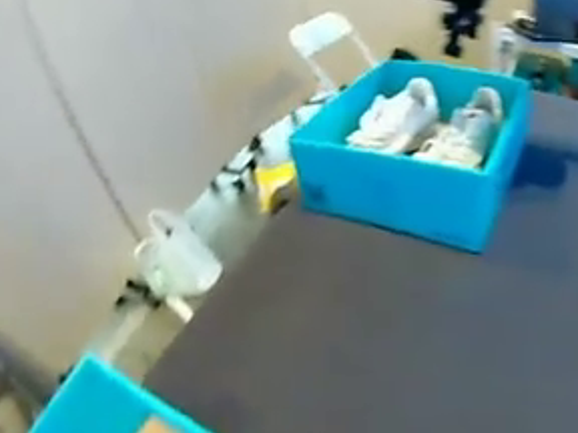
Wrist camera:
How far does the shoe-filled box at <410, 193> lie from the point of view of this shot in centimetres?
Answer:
57.0 cm
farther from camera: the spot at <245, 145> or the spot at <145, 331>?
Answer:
The spot at <245, 145>
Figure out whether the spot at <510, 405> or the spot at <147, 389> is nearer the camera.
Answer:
The spot at <510, 405>
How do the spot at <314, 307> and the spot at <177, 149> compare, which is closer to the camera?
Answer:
The spot at <314, 307>
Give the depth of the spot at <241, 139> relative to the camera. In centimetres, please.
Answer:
235.3 cm
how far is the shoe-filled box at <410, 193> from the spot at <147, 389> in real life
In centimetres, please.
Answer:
44.7 cm
